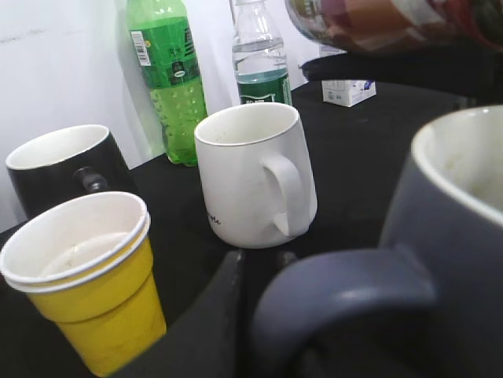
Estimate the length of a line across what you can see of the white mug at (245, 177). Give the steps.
Real size ~ 8.2 cm
Edge pixels: (202, 185), (310, 166)
Apparent size = sqrt((310 - 202)**2 + (185 - 166)**2) = 110 px
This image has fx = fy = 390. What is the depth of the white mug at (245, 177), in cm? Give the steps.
Depth = focal length * real size / apparent size = 390 * 8.2 / 110 = 29.1 cm
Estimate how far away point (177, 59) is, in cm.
39.0
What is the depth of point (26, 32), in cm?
36.2
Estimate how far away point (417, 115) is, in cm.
45.6
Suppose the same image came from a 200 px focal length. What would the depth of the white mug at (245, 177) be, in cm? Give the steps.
Depth = focal length * real size / apparent size = 200 * 8.2 / 110 = 14.9 cm
